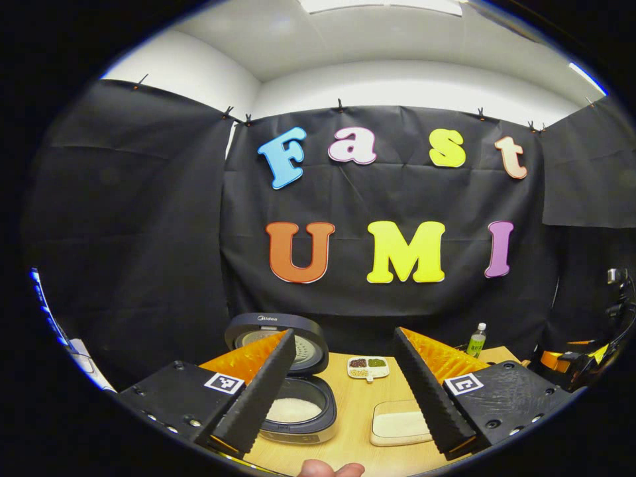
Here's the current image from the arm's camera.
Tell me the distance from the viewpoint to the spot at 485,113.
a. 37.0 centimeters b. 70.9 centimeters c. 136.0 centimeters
b
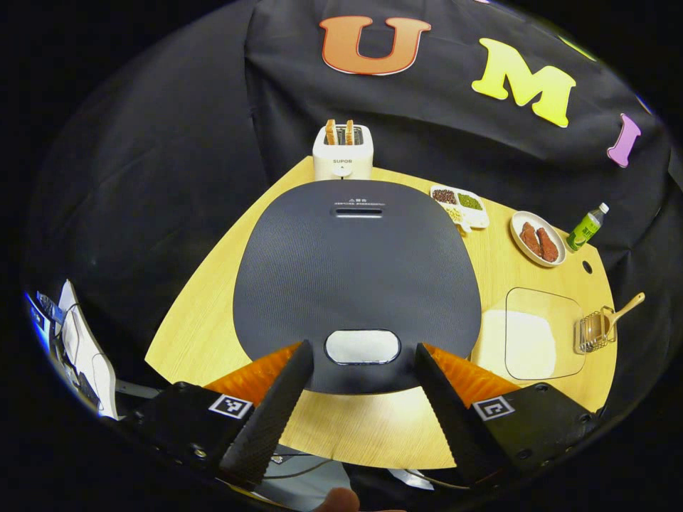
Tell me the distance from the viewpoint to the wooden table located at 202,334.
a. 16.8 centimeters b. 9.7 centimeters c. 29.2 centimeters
c
